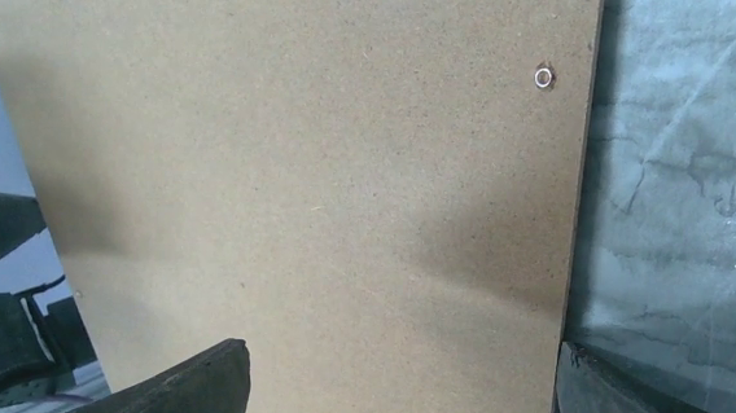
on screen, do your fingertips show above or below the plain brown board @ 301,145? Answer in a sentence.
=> In the photo, the fingertips are below the plain brown board @ 301,145.
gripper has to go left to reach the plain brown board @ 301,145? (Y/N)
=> Y.
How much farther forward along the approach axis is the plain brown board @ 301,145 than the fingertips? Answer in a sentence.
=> Along the tool axis, the plain brown board @ 301,145 sits beyond the tool tip by 6.7 cm.
